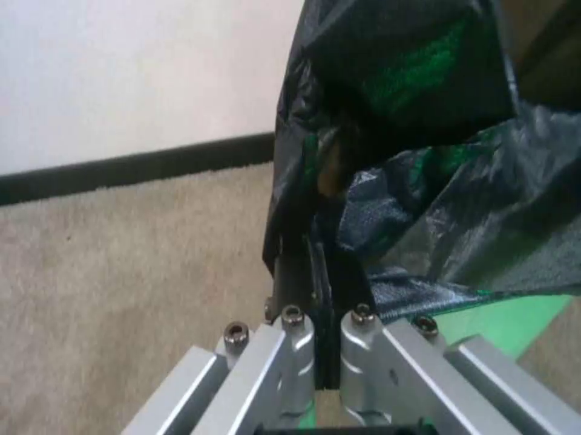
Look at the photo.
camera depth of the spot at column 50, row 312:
44.0 cm
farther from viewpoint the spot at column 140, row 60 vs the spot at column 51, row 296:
The spot at column 140, row 60
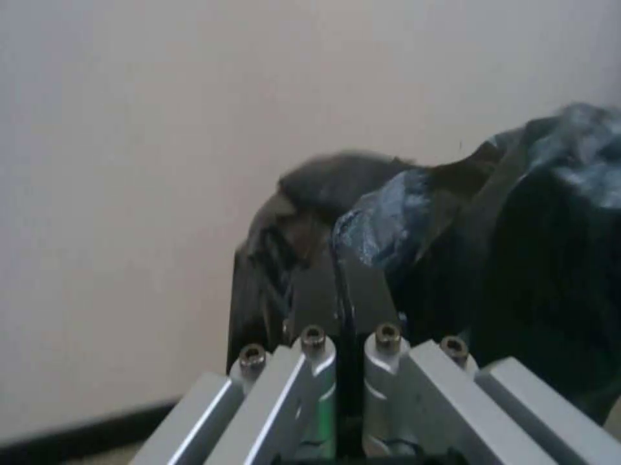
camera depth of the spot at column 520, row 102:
54.4 cm
